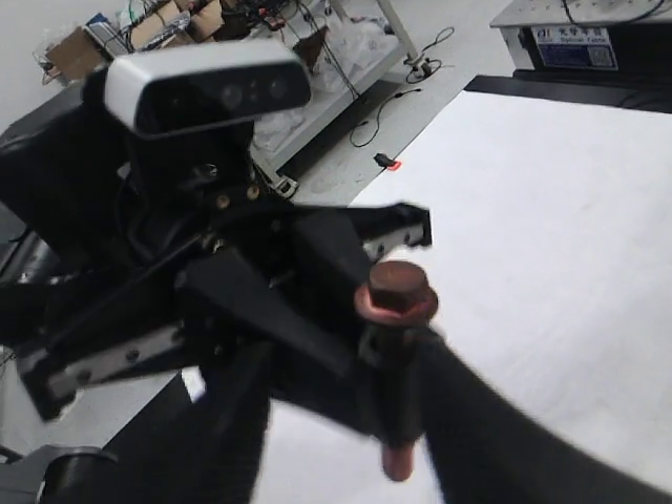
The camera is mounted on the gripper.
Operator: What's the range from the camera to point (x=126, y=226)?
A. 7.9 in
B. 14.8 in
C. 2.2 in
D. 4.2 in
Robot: A.
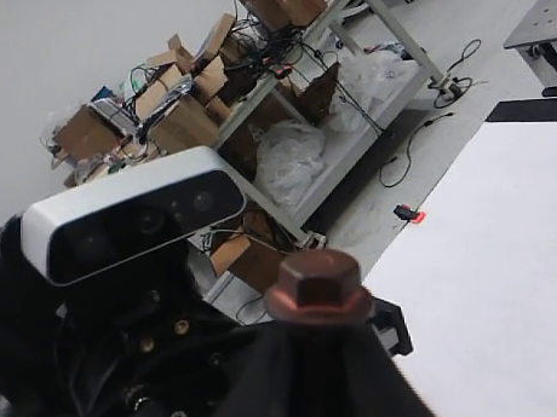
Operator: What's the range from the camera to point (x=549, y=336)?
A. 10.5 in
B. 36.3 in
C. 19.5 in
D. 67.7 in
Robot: C.
